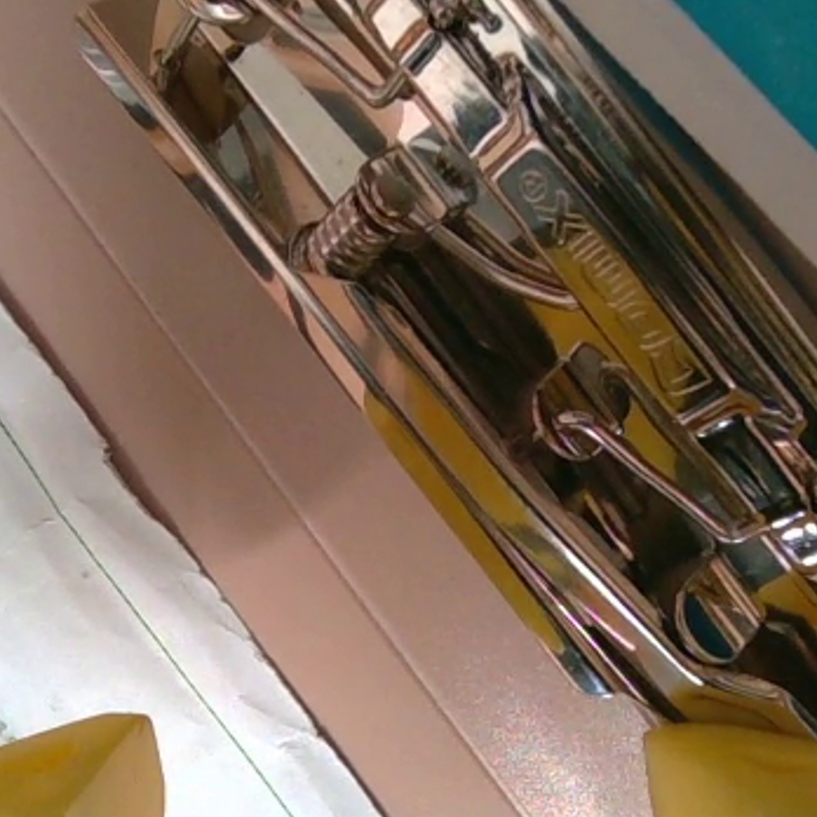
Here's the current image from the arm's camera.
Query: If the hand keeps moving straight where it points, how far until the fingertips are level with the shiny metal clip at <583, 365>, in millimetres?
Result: Approx. 6 millimetres.
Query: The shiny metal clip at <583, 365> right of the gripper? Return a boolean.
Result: true
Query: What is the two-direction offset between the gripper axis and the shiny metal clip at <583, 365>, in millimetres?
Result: 14 millimetres to the right, 41 millimetres up.
